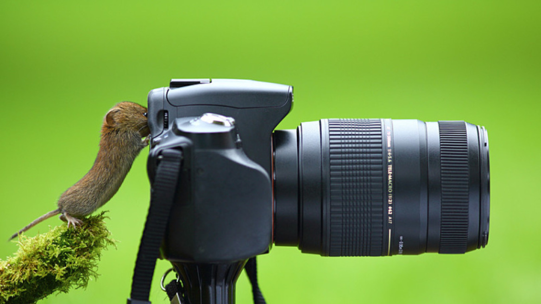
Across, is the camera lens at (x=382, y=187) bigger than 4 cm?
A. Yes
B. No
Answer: A
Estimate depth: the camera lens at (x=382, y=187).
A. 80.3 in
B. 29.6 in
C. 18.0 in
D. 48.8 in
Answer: C
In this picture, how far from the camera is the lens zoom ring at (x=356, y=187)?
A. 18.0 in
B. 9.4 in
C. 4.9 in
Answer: A
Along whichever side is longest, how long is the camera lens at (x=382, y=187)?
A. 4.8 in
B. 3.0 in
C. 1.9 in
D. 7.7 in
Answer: A
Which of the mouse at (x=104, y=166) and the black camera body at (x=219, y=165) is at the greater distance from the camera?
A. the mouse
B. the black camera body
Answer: A
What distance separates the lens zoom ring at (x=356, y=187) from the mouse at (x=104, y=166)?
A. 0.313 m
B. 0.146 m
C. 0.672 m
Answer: B
